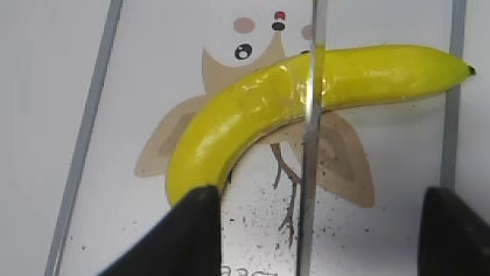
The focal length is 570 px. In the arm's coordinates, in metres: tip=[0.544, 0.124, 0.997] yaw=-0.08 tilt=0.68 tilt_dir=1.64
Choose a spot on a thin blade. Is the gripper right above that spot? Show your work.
Thin blade: at (308, 192)
Spot straight below the gripper: (359, 251)
Gap right in the picture ≈ -0.029 m
Gap up in the picture ≈ 0.032 m
Picture right, in the arm's axes = (cos(yaw), sin(yaw)) = (cos(-0.08), sin(-0.08)) = (0.997, -0.080)
Picture up, in the arm's axes = (-sin(yaw), cos(yaw)) = (0.080, 0.997)
Move = gap right × picture right + gap up × picture up = -0.029 × (0.997, -0.080) + 0.032 × (0.080, 0.997) = (-0.026, 0.034) m
Goal = tip + move = (0.544, 0.124) + (-0.026, 0.034) = (0.518, 0.158) m
Distance to move = √((-0.026)² + 0.034²) = 0.043 m
Lined up (within 0.02 m)? 0.043 ≥ 0.02, so no
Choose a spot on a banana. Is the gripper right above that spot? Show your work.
Banana: at (266, 101)
Spot straight below the gripper: (359, 251)
Gap right in the picture ≈ -0.048 m
Gap up in the picture ≈ 0.076 m
Picture right, in the arm's axes = (cos(yaw), sin(yaw)) = (cos(-0.08), sin(-0.08)) = (0.997, -0.080)
Picture up, in the arm's axes = (-sin(yaw), cos(yaw)) = (0.080, 0.997)
Move = gap right × picture right + gap up × picture up = -0.048 × (0.997, -0.080) + 0.076 × (0.080, 0.997) = (-0.042, 0.080) m
Goal = tip + move = (0.544, 0.124) + (-0.042, 0.080) = (0.502, 0.204) m
Distance to move = √((-0.042)² + 0.080²) = 0.090 m
Lined up (within 0.02 m)? 0.090 ≥ 0.02, so no
